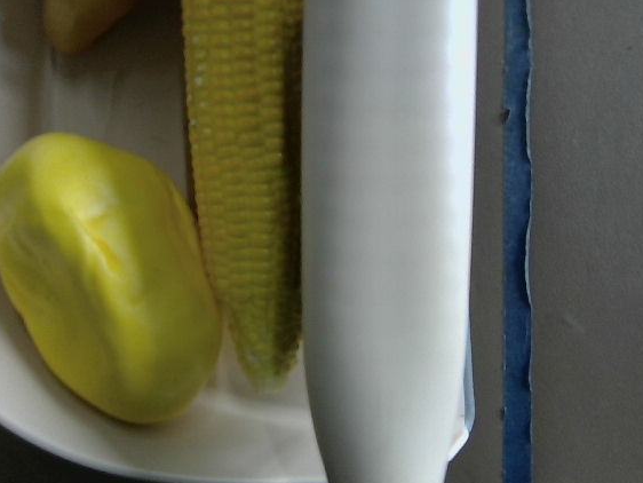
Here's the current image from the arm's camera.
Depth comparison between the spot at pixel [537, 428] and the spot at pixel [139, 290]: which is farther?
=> the spot at pixel [537, 428]
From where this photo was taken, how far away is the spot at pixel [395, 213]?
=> 99 mm
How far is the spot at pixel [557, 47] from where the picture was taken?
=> 193 mm
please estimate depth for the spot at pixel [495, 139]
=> 196 mm
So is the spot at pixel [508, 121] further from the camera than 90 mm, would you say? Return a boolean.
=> true
